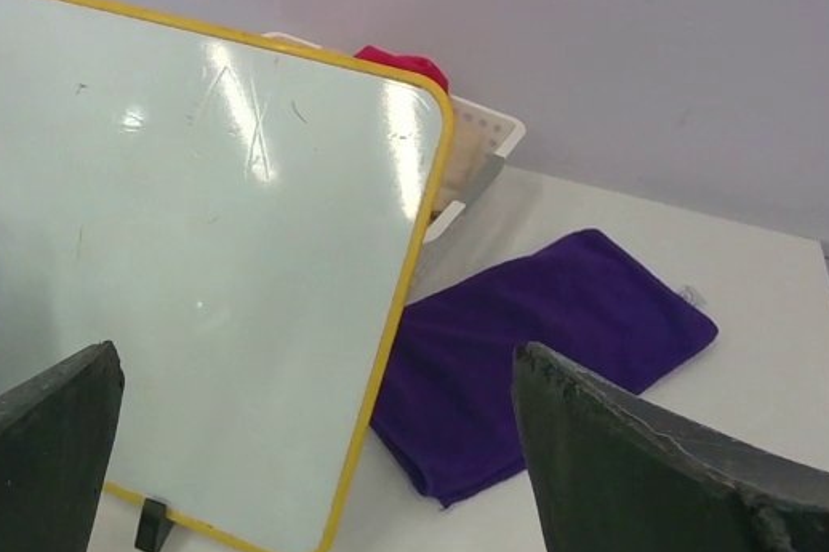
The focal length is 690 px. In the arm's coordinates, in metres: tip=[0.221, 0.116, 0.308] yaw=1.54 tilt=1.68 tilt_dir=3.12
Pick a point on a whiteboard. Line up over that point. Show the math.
Whiteboard: at (159, 260)
Where the gripper would land: below the picture
Gap right in the picture: about -0.085 m
Gap up in the picture: about 0.197 m
Picture right, in the arm's axes = (cos(yaw), sin(yaw)) = (cos(1.54), sin(1.54)) = (0.031, 1.000)
Picture up, in the arm's axes = (-sin(yaw), cos(yaw)) = (-1.000, 0.031)
Move = gap right * picture right + gap up * picture up = -0.085 * (0.031, 1.000) + 0.197 * (-1.000, 0.031) = (-0.200, -0.079) m
Target = tip + move = (0.221, 0.116) + (-0.200, -0.079) = (0.021, 0.037) m
Length of the move = sqrt((-0.200)^2 + (-0.079)^2) = 0.215 m
Lined up before moving (within 0.02 m)? 0.215 >= 0.02, so no
